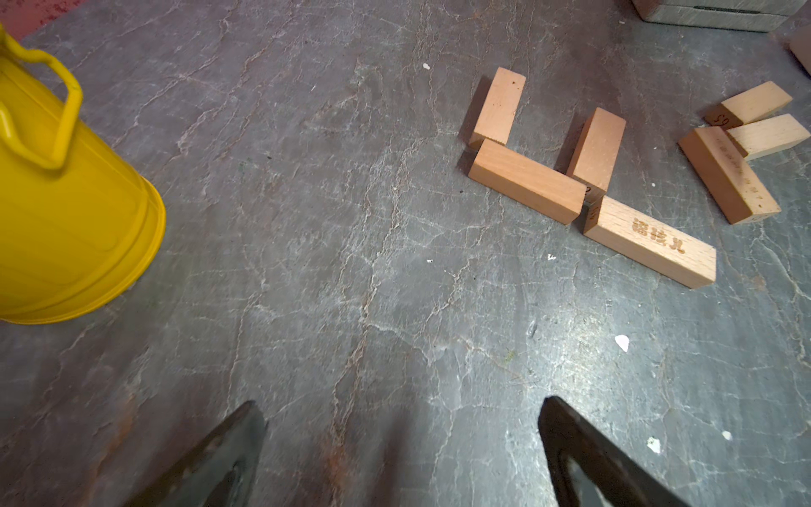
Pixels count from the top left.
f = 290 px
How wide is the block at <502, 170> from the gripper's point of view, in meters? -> Approximately 0.029 m.
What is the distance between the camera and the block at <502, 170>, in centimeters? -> Approximately 19.5 cm.
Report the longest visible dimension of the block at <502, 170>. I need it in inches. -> Approximately 3.0 in.
